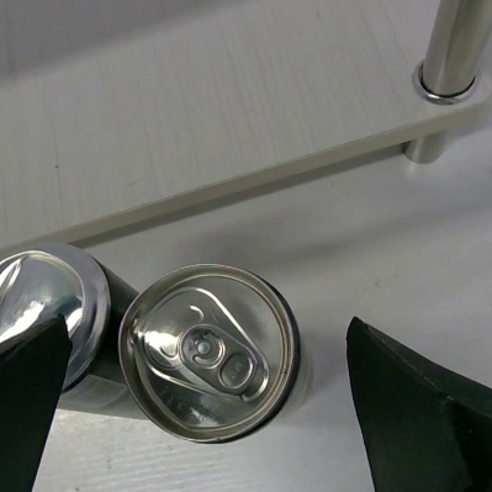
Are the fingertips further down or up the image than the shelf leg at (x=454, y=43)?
Down.

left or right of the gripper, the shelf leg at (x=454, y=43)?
right

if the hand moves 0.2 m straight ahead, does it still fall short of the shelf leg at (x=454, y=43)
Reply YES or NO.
NO.

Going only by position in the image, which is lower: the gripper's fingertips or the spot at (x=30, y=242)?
The gripper's fingertips.

